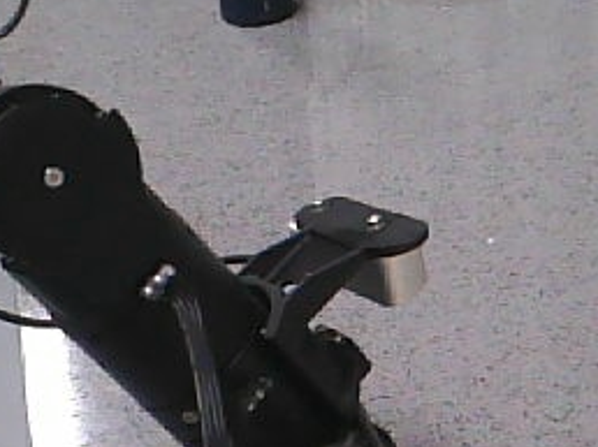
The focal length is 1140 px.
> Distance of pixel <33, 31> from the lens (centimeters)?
About 103.6 cm.
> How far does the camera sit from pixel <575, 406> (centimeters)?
About 56.4 cm.
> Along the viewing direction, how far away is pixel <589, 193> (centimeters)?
About 72.5 cm.
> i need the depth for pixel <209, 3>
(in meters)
About 1.050 m.
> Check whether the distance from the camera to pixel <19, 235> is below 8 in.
No.
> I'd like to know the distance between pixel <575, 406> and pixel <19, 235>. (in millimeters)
About 328 mm.
